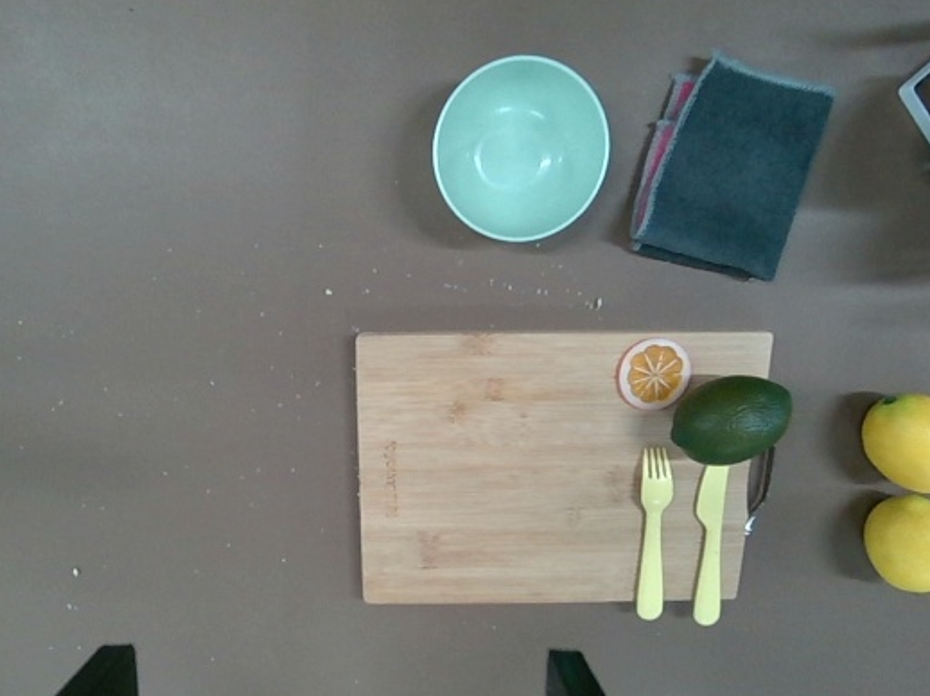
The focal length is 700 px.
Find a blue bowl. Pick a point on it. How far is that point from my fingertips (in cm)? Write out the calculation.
Where the fingertips would meet: at (348, 666), depth ≈ 16.4 cm
Blue bowl: at (523, 128), depth ≈ 50.2 cm
Forward = object depth - fingertip depth = 50.2 - 16.4 = 33.8 cm
Right of the fingertips ≈ 10.4 cm
Down from the fingertips ≈ -26.7 cm
Distance = sqrt(forward^2 + right^2 + down^2) = sqrt(33.8^2 + 10.4^2 + (-26.7)^2) = 44.3 cm
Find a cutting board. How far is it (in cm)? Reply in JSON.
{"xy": [500, 438], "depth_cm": 56.7}
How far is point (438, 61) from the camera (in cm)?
50.5
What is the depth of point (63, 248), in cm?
54.5
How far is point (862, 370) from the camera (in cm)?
56.2
